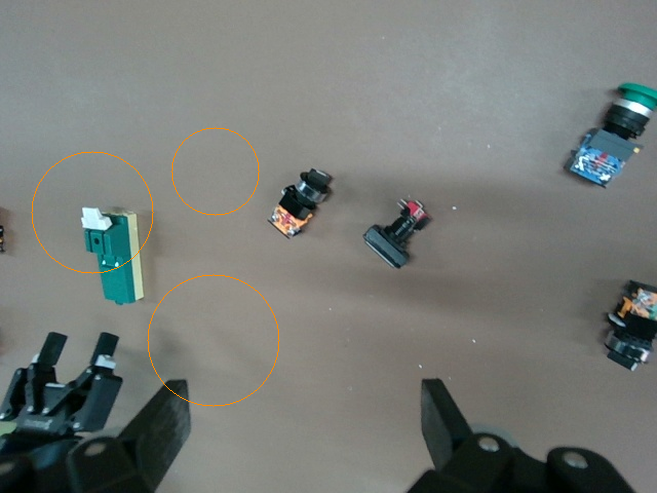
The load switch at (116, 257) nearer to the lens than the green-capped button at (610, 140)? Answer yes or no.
no
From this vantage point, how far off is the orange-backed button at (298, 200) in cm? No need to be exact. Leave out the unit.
42
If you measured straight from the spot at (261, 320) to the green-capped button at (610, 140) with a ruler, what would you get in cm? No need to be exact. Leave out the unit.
41
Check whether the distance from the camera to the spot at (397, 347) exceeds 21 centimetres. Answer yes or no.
yes
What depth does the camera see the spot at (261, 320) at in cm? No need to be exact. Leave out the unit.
51
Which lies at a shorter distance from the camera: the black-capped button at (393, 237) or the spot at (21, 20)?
black-capped button at (393, 237)
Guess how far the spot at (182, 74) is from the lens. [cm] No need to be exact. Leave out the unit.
46
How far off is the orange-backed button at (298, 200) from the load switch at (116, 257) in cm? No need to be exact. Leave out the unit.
27
